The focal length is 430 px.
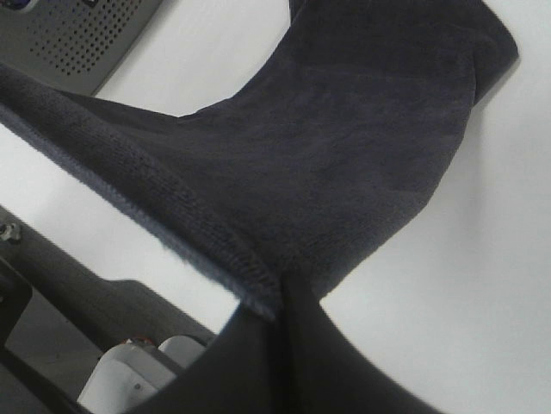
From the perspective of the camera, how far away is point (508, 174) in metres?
0.45

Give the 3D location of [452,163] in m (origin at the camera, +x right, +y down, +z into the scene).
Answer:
(0.189, -0.031, 0.465)

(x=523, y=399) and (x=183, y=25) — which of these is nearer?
(x=523, y=399)

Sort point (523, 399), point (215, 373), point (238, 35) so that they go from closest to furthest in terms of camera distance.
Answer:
point (215, 373)
point (523, 399)
point (238, 35)

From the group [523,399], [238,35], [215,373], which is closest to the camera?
[215,373]

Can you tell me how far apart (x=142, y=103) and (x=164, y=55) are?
0.07 meters

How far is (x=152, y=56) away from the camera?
605 mm

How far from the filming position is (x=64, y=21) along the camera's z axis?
514 millimetres

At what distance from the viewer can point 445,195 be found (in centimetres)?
46.0

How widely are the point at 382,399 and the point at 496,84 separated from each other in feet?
1.60

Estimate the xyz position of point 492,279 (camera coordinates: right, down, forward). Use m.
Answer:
(0.214, 0.087, 0.431)

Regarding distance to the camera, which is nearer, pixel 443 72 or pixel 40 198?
pixel 443 72

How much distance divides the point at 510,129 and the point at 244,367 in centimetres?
47.0

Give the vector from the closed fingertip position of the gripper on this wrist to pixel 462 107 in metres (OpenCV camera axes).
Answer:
(0.182, -0.114, 0.303)

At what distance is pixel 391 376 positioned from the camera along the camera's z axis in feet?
1.43

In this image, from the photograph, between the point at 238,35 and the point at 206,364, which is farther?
the point at 238,35

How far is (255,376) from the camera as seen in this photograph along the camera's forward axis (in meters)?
0.07

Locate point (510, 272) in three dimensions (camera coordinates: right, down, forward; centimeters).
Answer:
(23.1, 7.9, 42.8)

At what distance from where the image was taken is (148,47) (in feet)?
2.00

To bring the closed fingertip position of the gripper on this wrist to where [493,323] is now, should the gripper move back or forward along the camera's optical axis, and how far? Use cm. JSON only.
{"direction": "forward", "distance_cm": 30.2}

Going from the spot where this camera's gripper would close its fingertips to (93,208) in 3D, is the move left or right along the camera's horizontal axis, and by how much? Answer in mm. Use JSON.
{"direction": "left", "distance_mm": 244}

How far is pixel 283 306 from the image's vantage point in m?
0.10

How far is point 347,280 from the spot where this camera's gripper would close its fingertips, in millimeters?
363

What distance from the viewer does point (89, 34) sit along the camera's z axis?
54.8 centimetres

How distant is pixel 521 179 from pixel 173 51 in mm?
458

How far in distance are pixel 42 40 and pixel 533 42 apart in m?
0.55
